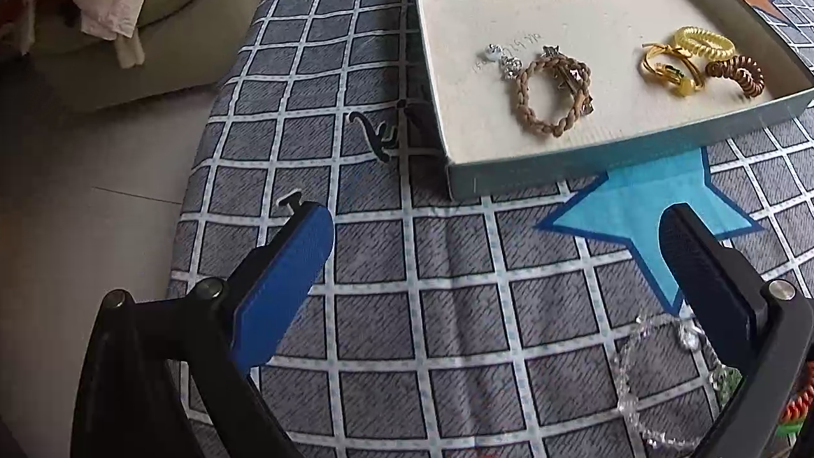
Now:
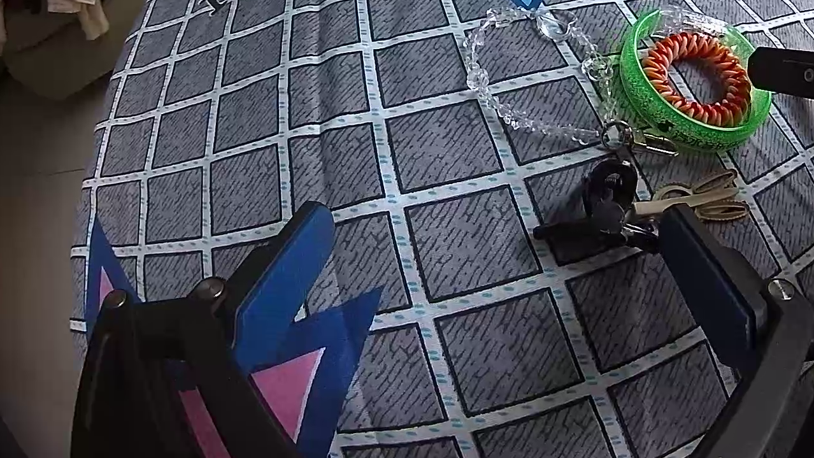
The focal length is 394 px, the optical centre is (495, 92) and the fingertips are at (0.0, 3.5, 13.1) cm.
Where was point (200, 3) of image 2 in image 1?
[279, 205]
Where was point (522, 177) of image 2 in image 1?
out of view
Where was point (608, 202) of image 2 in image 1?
out of view
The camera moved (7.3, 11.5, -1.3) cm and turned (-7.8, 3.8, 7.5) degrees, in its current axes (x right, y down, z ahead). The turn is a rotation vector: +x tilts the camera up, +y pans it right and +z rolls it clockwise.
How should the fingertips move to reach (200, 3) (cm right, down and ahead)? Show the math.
Match in image 1: (279, 205)
Lens distortion: too large to triangulate
Depth ~ 20.7 cm
Right of the camera ~ -20.0 cm
Down from the camera ~ -6.1 cm
From the fingertips = (right, down, depth) - fingertips = (-20.0, -6.1, 20.7) - (0.0, 3.5, 13.1) = (-20.0, -9.6, 7.6) cm
Is that point where the fingertips would close? no
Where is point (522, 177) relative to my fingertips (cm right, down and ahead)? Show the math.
Match in image 1: out of view, so can't triangulate
Depth ~ 13.8 cm
Right of the camera = (x - centre x) * depth / focal length = (522 - 495) * 13.8 / 394 = 0.9 cm
Down from the camera = (y - centre y) * depth / focal length = (177 - 92) * 13.8 / 394 = 3.0 cm
From the fingertips = (right, down, depth) - fingertips = (0.9, 3.0, 13.8) - (0.0, 3.5, 13.1) = (0.9, -0.5, 0.7) cm
Is that point where the fingertips would close? maybe
